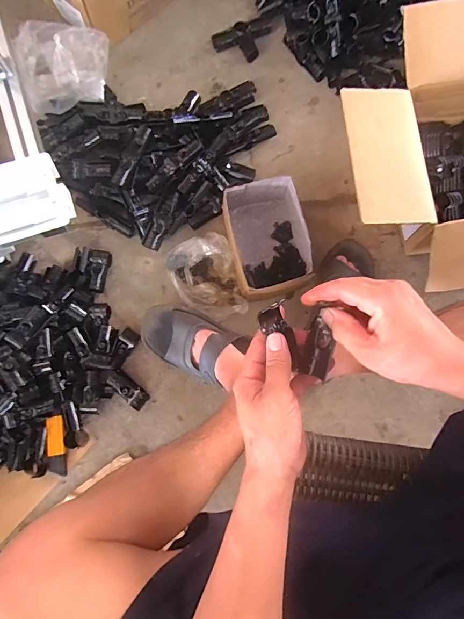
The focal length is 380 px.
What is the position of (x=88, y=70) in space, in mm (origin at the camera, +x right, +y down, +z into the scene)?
(-298, -498, 798)

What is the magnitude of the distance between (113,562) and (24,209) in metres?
0.504

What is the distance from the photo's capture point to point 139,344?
73.2cm

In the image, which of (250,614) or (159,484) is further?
(159,484)

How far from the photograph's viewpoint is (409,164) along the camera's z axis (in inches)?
25.96

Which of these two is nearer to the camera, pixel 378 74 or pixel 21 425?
pixel 21 425

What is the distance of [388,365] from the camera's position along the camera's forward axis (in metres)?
0.342

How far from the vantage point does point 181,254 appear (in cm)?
74.9

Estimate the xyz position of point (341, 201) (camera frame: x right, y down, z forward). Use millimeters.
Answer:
(227, -224, 795)

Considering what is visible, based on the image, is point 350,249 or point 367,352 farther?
point 350,249

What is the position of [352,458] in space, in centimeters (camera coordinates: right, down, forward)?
(16.2, 20.0, 51.6)

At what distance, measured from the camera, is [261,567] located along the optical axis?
1.081ft

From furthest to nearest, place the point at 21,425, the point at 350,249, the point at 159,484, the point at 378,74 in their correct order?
the point at 378,74, the point at 350,249, the point at 21,425, the point at 159,484

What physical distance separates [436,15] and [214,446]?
830mm

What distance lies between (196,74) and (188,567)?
93.8cm

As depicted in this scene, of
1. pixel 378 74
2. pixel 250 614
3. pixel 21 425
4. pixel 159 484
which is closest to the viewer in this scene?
pixel 250 614

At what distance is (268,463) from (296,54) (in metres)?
0.898

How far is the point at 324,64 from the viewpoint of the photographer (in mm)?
860

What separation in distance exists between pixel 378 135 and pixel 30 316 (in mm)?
674

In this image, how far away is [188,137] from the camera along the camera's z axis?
764 mm

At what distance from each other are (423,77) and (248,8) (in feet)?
1.555

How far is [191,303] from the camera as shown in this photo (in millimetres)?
746

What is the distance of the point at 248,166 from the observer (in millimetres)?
822
